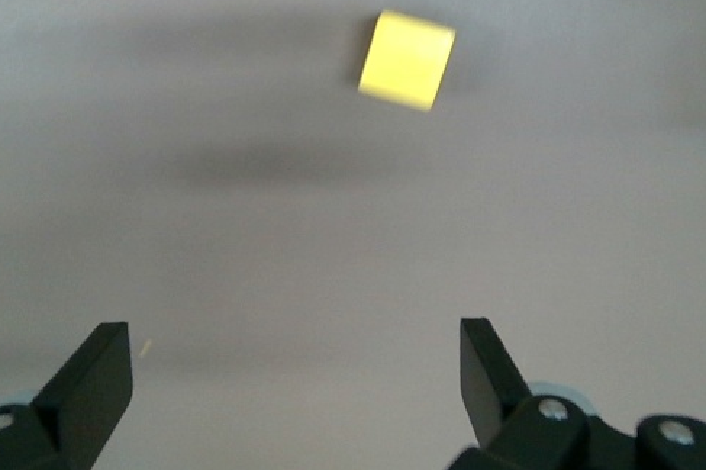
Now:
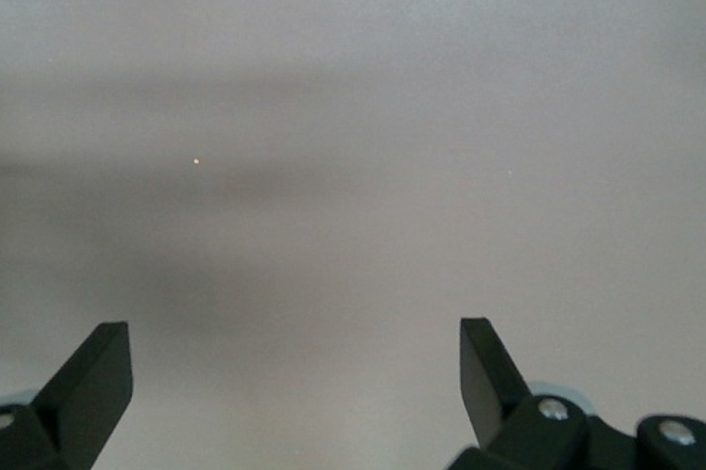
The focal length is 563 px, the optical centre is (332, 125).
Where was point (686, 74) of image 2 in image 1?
out of view
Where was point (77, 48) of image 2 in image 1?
out of view
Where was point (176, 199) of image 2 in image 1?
hidden
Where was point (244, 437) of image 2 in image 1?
out of view
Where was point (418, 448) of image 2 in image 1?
out of view
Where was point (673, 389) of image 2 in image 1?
out of view
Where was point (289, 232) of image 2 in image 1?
[252, 424]
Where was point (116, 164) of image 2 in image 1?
[48, 350]
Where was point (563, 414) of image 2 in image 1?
on the gripper
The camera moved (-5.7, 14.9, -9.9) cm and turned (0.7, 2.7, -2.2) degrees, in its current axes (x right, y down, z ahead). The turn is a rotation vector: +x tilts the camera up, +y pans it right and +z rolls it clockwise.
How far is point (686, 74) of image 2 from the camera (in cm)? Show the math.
Match in image 1: out of view, so can't triangulate
Depth ≈ 52.1 cm
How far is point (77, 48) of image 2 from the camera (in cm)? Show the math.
Match in image 1: out of view, so can't triangulate
Depth ≈ 53.7 cm
